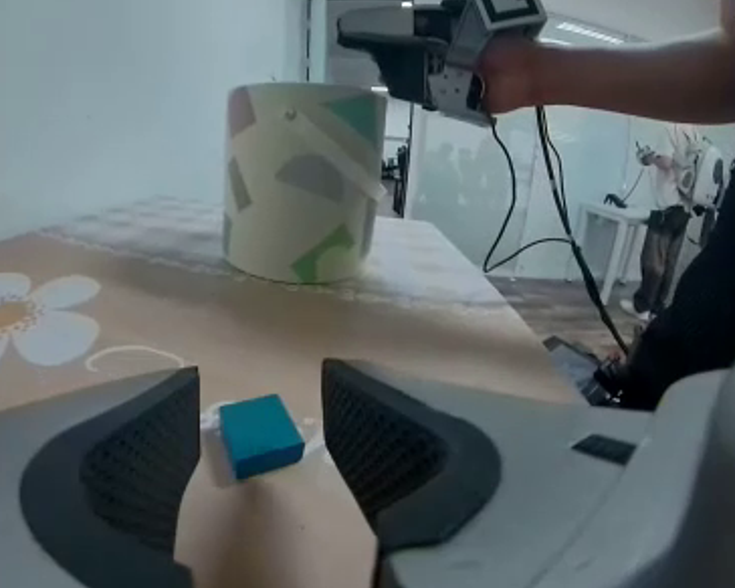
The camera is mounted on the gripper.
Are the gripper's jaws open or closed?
Open
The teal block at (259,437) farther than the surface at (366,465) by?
With the surface at (366,465) set to zero depth, the teal block at (259,437) sits at 2.2 cm.
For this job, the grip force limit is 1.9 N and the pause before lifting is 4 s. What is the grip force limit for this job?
1.9 N
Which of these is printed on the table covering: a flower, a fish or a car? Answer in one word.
Flower
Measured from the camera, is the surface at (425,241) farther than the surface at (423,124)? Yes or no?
No
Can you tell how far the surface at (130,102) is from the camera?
The surface at (130,102) appears at a camera distance of 39.4 cm.
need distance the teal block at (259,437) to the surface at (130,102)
The Euclidean distance from the teal block at (259,437) to the surface at (130,102) measures 65.5 cm.
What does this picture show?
A robot gripper's two dark fingers are on either side of a small blue block on a table, with a patterned bucket-like container behind it and a person's arm holding a device.
